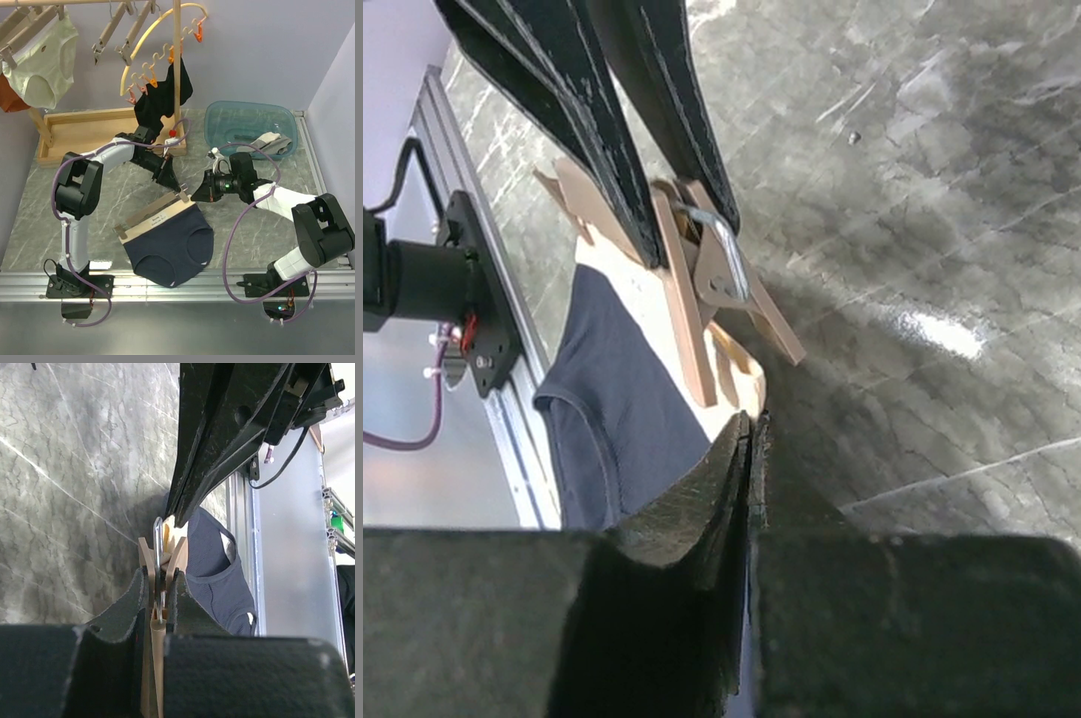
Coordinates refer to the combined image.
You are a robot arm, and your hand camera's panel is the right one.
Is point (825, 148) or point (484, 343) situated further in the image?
point (484, 343)

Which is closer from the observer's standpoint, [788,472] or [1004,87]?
[788,472]

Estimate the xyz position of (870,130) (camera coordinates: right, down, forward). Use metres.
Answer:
(0.060, -0.091, 0.230)

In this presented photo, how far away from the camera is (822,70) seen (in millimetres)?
249

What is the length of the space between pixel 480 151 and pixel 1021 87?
1.599ft

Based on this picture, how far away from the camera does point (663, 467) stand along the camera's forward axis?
31.6 cm

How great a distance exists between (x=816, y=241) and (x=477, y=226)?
1.243ft

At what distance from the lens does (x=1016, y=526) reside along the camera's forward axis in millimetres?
182

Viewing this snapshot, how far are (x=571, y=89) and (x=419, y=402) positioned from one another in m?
0.61

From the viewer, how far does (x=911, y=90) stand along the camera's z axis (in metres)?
0.22

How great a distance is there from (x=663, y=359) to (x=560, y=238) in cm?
15.8

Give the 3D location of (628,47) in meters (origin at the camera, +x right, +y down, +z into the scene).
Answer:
(-0.019, -0.064, 0.121)

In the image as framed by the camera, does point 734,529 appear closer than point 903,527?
Yes

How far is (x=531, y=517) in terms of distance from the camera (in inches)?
17.04

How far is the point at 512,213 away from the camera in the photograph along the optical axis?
0.49 metres

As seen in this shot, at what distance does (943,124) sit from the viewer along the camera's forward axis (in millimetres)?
206

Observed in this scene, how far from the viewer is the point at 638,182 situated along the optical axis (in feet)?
0.42
